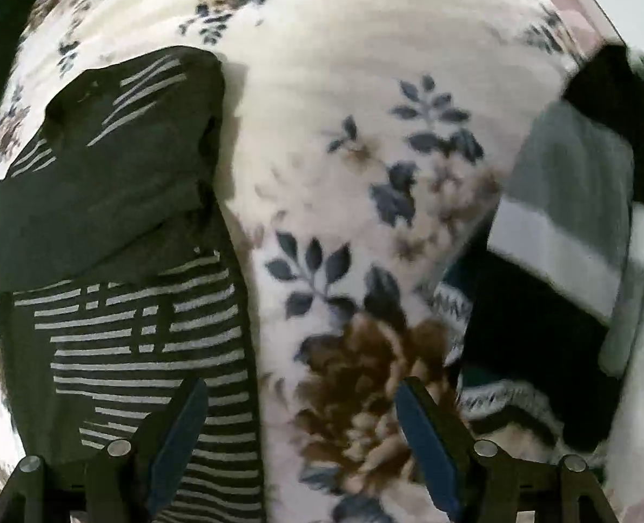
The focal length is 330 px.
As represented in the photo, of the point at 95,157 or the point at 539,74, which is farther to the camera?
the point at 95,157

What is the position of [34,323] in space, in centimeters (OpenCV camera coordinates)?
(-41.9, 8.1, 34.5)

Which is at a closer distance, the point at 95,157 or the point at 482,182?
the point at 482,182

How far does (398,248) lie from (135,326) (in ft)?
0.861

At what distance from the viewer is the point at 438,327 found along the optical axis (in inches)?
9.21

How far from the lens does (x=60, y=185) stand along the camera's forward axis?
338 mm

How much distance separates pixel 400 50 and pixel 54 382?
57.7 centimetres

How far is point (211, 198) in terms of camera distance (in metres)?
0.281

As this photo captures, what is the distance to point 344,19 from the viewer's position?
258 mm

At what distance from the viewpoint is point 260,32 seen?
0.907 feet

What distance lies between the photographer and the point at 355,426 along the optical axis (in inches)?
9.64

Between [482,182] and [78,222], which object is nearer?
[482,182]

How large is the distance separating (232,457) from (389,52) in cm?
39.4

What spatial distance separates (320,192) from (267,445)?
0.225m

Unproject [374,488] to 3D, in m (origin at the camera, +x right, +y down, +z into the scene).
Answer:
(0.048, 0.195, 0.237)

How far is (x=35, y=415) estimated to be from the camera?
344mm

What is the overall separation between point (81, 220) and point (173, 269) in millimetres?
164

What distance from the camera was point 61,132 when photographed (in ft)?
1.132

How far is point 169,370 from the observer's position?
0.283 meters

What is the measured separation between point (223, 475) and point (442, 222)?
0.976 ft

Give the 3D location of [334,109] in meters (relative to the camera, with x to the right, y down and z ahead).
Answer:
(0.012, -0.129, 0.262)
